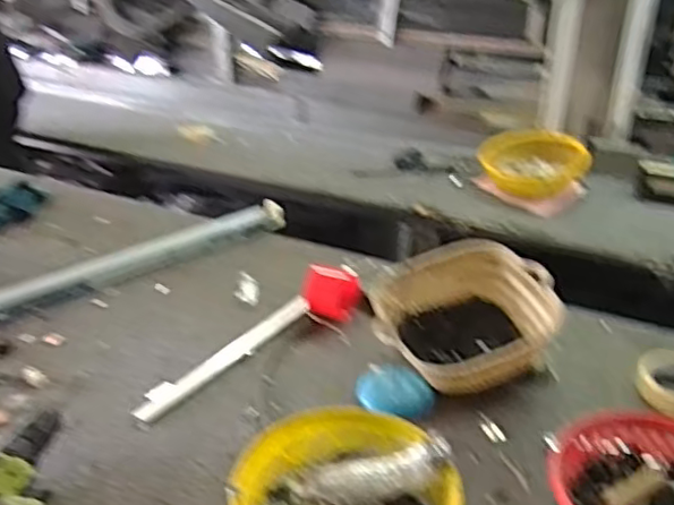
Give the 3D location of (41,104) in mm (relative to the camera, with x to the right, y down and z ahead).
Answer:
(-924, -462, 2189)

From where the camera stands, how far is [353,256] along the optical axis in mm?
1167

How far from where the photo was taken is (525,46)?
1.88 metres

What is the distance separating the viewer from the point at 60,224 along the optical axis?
1.29 metres

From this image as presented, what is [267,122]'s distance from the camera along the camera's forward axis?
7.847 feet

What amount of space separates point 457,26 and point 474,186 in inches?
19.87

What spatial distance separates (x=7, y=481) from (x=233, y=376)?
0.28 metres

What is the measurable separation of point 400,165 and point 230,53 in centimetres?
86.0

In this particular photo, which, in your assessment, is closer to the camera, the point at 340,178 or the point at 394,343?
the point at 394,343

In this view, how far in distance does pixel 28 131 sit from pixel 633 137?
1.83m

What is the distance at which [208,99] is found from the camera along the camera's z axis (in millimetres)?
2540

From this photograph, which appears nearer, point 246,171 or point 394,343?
point 394,343

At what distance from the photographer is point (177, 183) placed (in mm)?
2622

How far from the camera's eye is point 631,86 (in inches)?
71.05

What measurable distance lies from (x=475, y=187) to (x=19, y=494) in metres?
1.36

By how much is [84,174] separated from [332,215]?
115.4 cm

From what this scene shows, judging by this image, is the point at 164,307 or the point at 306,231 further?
the point at 306,231

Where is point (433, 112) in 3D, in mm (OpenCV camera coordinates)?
(291, -423, 2081)

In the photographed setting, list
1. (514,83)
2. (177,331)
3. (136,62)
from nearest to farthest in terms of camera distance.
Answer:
(177,331) → (514,83) → (136,62)

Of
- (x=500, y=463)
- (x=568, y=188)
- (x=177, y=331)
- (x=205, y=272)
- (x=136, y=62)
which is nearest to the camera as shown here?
(x=500, y=463)

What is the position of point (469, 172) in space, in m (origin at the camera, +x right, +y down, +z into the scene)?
(0.354, -0.213, 1.837)

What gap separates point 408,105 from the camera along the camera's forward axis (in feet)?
7.00

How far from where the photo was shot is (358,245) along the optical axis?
2112 mm
